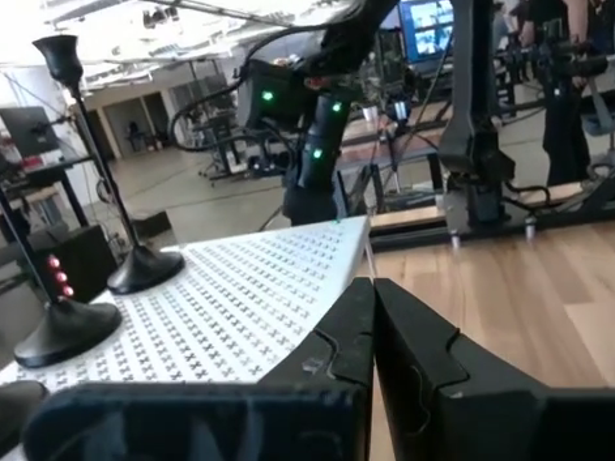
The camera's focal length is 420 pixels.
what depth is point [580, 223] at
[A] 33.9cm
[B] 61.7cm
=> [B]
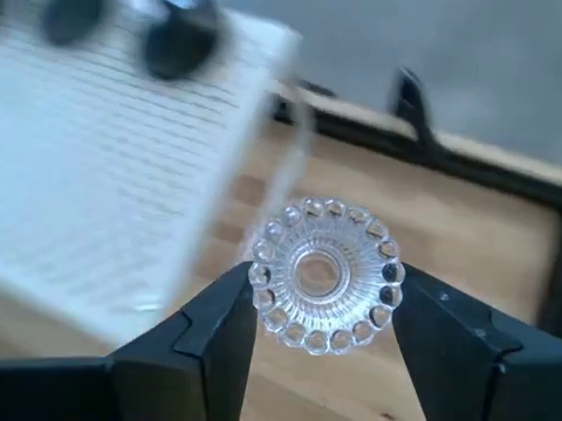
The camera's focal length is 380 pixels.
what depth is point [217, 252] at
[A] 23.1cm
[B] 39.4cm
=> [B]
